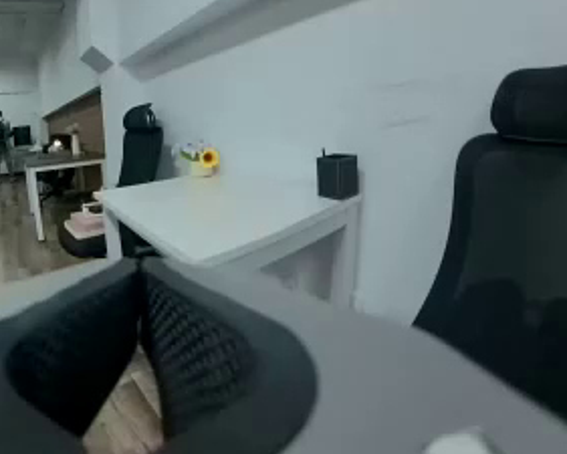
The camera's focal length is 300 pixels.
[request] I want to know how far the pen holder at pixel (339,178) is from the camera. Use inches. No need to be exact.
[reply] Looks like 36 in.
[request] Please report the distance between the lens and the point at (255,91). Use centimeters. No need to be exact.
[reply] It's about 117 cm away.
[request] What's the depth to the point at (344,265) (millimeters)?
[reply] About 1066 mm from the camera.
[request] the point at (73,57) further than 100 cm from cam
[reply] Yep.
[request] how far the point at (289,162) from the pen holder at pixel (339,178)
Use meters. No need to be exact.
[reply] Best guess: 0.30 m.
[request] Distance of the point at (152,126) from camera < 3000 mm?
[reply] Yep.
